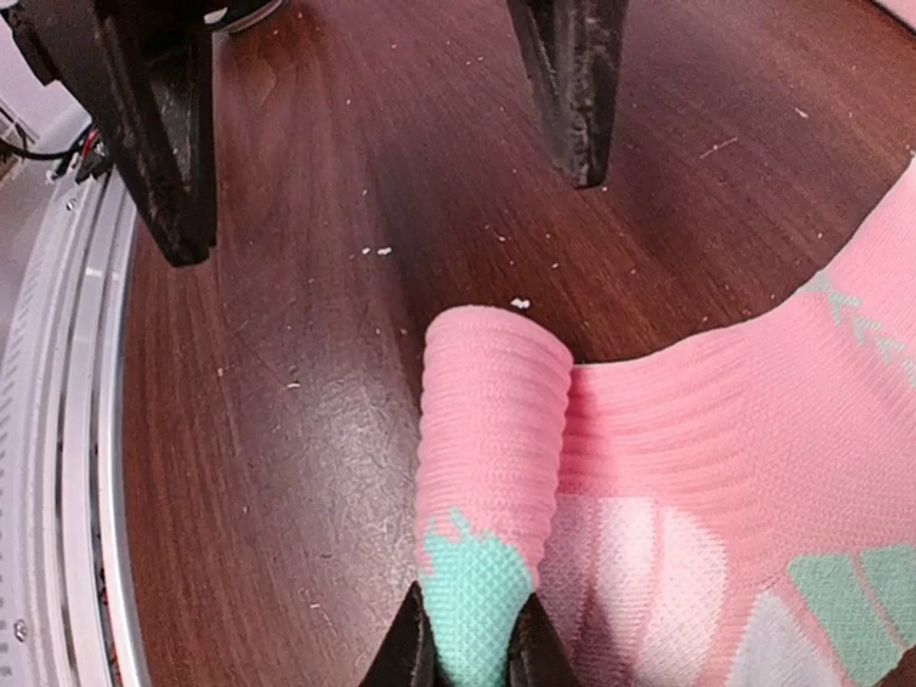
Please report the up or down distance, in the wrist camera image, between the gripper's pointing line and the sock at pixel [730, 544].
up: 1.8 cm
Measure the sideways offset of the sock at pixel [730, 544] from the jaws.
right: 5.1 cm
